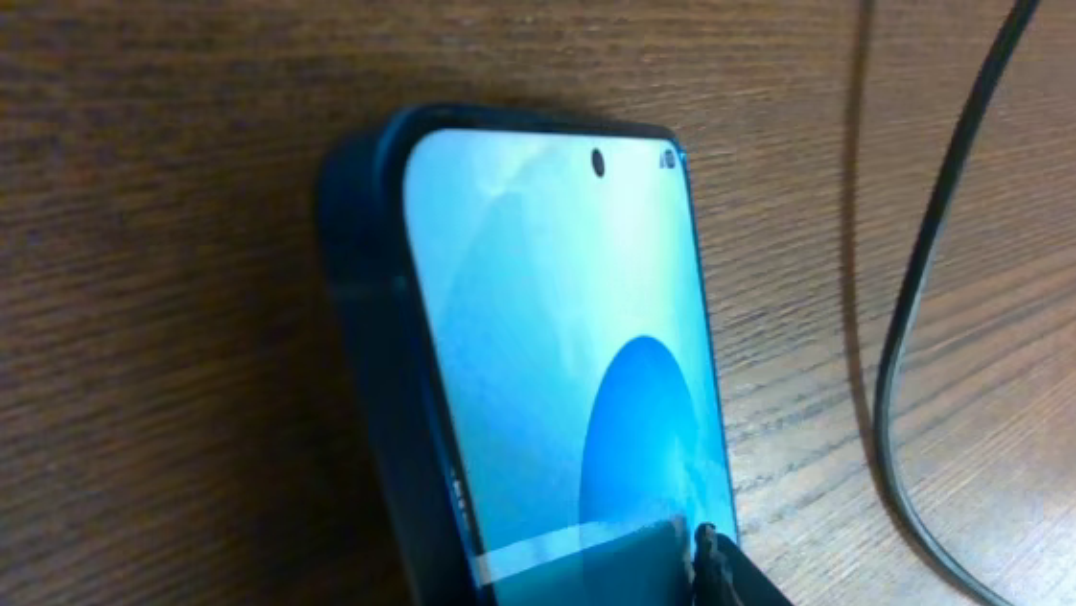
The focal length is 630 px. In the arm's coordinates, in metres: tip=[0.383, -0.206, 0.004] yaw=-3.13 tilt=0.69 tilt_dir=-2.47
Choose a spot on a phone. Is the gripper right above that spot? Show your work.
Phone: pixel (513, 267)
Spot straight below the gripper: (608, 566)
Offset right in the picture: about -0.022 m
Offset up in the picture: about 0.043 m
Picture right, in the arm's axes = (cos(yaw), sin(yaw)) = (cos(-3.13), sin(-3.13)) = (-1.000, -0.012)
Picture up, in the arm's axes = (-sin(yaw), cos(yaw)) = (0.012, -1.000)
Move = offset right * picture right + offset up * picture up = -0.022 * (-1.000, -0.012) + 0.043 * (0.012, -1.000) = (0.023, -0.043) m
Goal = tip + move = (0.383, -0.206) + (0.023, -0.043) = (0.406, -0.249) m
Length of the move = sqrt(0.023^2 + (-0.043)^2) = 0.049 m
Lined up (within 0.02 m)? 0.049 >= 0.02, so no
